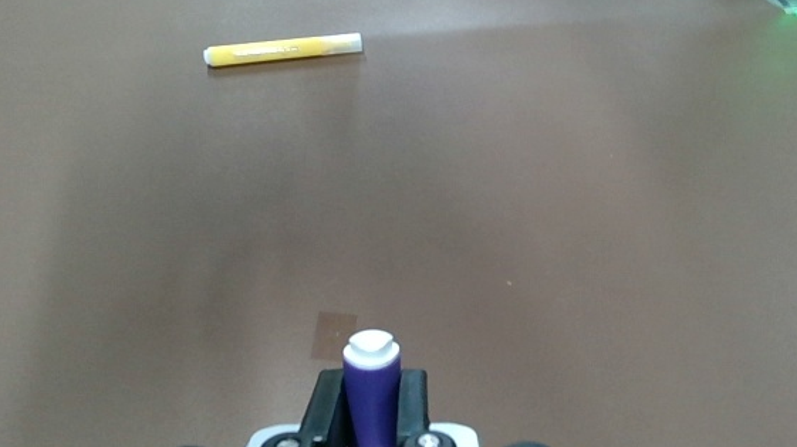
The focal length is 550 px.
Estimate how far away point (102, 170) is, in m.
0.400
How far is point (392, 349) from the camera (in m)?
0.146
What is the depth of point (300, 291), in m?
0.349
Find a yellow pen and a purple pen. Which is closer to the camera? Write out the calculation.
Yellow pen: at (300, 47), depth ≈ 47.6 cm
Purple pen: at (372, 352), depth ≈ 14.2 cm
Comparison: 14.2 < 47.6
Closer: purple pen
